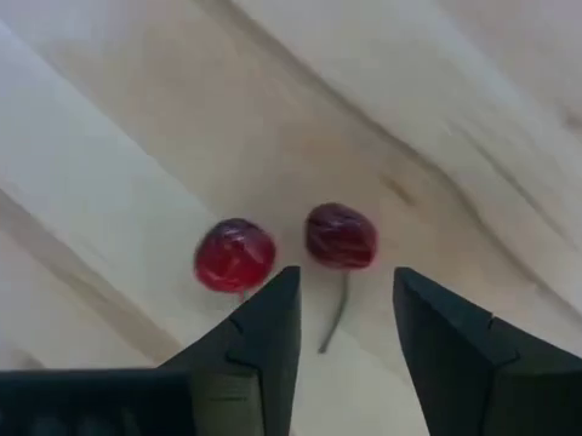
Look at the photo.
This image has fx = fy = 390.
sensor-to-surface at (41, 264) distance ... 14 centimetres
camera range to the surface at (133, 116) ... 13 centimetres
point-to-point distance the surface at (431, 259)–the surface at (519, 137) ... 4 centimetres
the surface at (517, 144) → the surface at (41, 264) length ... 16 centimetres
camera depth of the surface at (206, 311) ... 13 centimetres
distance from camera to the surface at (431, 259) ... 12 centimetres
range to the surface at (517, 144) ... 11 centimetres
